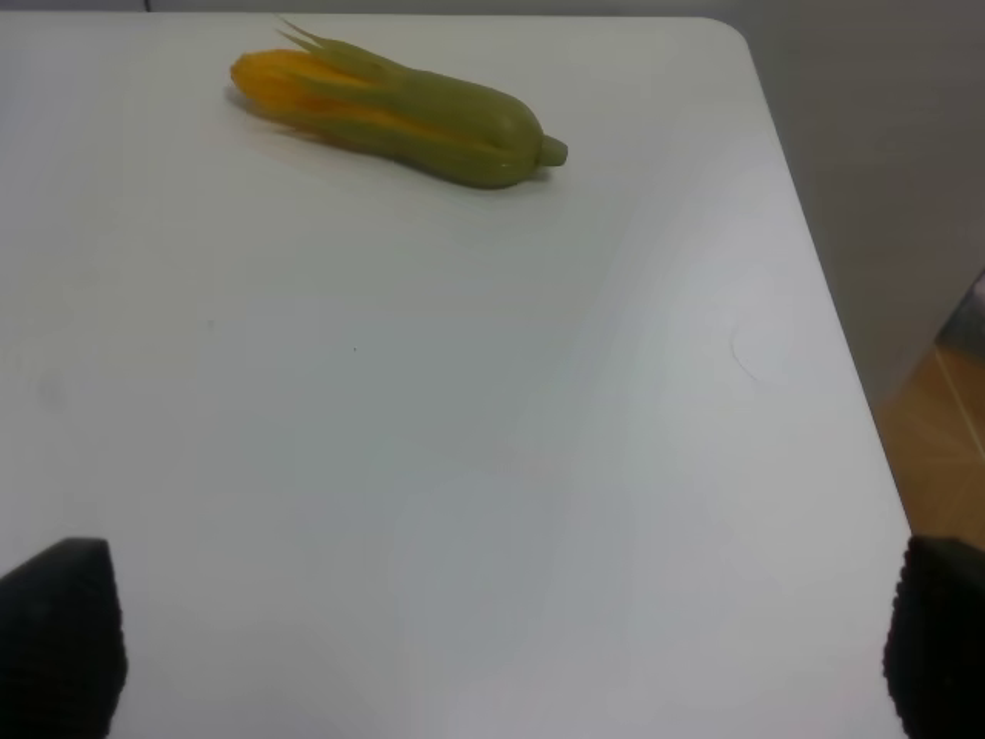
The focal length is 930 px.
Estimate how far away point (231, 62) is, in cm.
59.3
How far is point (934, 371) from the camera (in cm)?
149.7
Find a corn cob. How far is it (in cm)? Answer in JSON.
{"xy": [402, 116], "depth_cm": 51.9}
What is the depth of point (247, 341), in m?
0.449
